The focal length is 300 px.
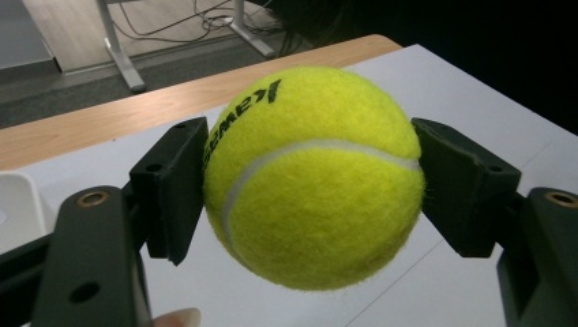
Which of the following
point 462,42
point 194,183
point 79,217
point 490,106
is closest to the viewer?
point 79,217

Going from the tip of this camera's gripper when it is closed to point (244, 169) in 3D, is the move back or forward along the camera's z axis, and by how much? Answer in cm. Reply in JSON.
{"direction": "back", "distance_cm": 2.8}

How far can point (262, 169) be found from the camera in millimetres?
77

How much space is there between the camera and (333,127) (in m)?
0.07

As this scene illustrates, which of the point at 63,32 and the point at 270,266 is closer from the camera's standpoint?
the point at 270,266

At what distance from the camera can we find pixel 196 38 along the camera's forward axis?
194.9 cm

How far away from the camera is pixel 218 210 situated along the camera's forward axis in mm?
87

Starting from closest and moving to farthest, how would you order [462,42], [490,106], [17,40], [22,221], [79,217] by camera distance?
1. [79,217]
2. [22,221]
3. [490,106]
4. [462,42]
5. [17,40]

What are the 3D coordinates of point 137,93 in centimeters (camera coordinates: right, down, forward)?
(-76.4, -35.4, 148.0)

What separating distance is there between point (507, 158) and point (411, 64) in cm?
24.6

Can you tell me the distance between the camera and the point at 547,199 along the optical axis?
7.0 centimetres

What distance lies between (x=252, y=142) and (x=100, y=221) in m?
0.04

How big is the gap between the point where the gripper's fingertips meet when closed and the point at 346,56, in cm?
54.6

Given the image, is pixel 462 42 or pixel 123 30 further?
pixel 123 30

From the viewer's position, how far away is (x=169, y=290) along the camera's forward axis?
0.24 metres

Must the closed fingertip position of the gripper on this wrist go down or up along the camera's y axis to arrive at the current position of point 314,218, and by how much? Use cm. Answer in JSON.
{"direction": "down", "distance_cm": 1.9}

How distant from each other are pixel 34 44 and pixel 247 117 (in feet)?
6.32

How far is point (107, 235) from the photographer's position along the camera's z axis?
0.06 m

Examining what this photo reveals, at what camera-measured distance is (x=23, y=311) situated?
0.210 feet

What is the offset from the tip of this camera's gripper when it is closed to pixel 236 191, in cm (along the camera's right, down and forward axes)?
(-1.9, 1.2, -2.7)

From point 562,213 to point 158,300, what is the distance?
258mm

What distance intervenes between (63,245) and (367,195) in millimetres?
67

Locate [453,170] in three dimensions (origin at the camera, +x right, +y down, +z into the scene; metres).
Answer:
(0.047, 0.002, 0.085)

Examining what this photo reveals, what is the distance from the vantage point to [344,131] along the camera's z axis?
0.08 meters

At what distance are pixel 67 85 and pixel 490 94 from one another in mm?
1752

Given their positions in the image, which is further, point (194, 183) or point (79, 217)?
point (194, 183)

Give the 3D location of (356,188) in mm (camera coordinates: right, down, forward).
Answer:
(17, 6, 74)
